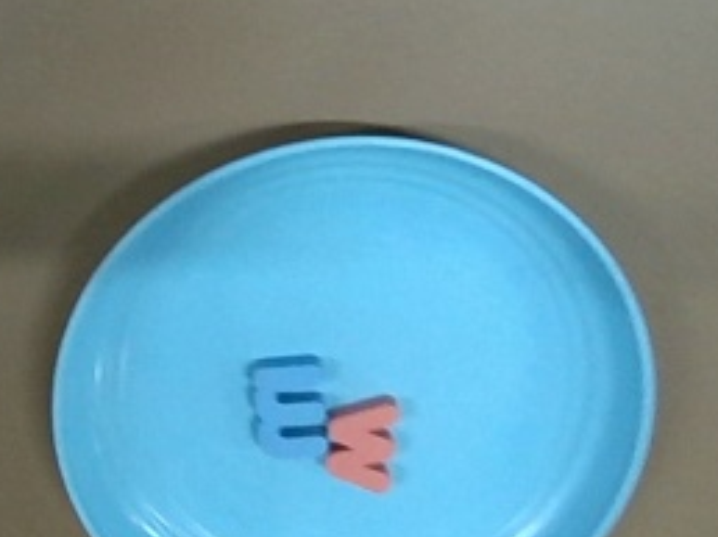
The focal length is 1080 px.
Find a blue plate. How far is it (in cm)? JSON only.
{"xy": [354, 379], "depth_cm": 37.1}
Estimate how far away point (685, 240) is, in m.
0.36
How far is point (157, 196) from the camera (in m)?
0.35
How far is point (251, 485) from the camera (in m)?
0.38
